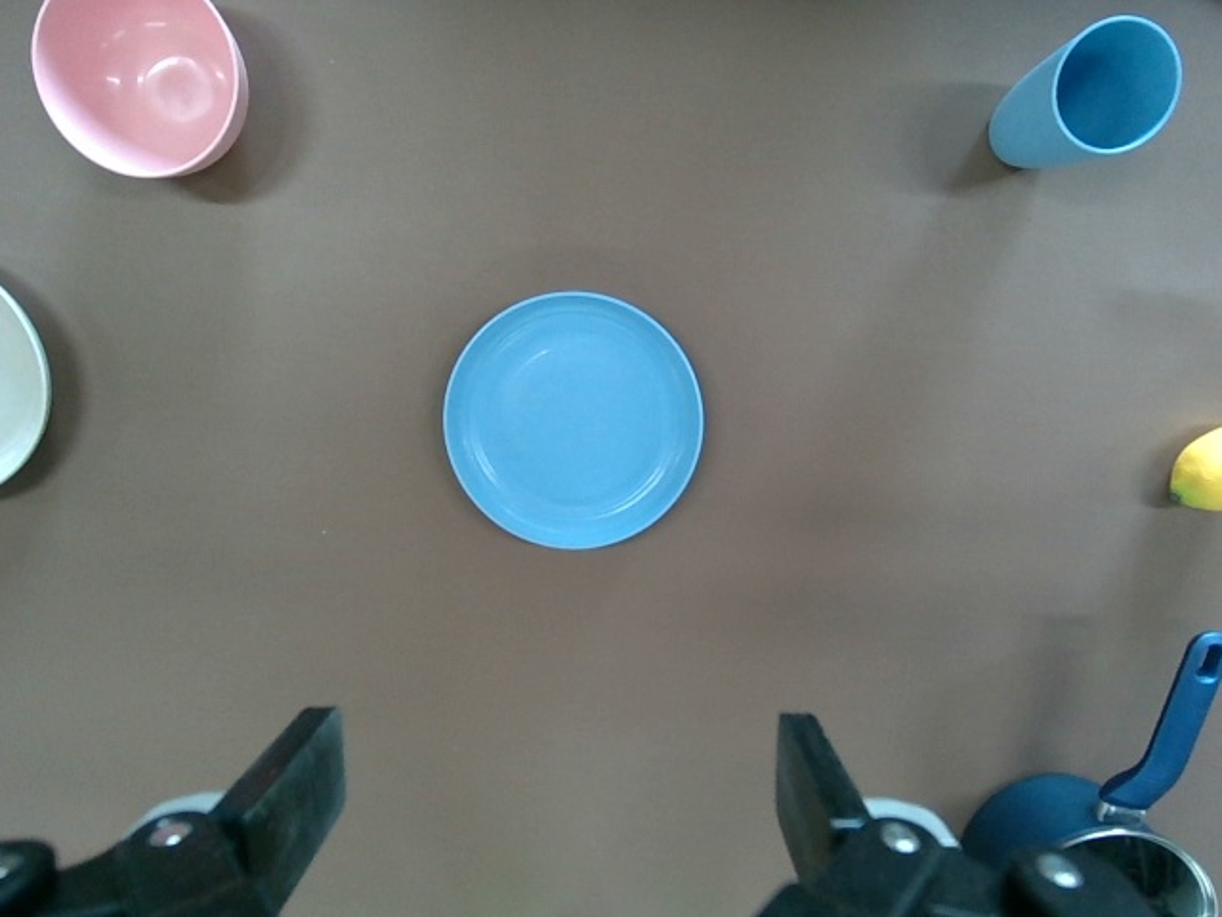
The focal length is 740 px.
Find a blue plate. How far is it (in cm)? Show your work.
Position in the image: (575, 411)
Edges: (443, 420), (701, 420)
Size in the image = 701 − 443 = 258 px
Real size ≈ 20.1 cm
Distance from the camera = focal length × real size ÷ size in the image = 740 × 20.1 ÷ 258 = 57.7 cm
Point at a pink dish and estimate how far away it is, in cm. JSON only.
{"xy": [138, 77], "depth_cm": 52.8}
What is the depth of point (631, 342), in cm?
57.3
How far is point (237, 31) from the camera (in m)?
0.535
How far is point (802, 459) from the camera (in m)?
0.597
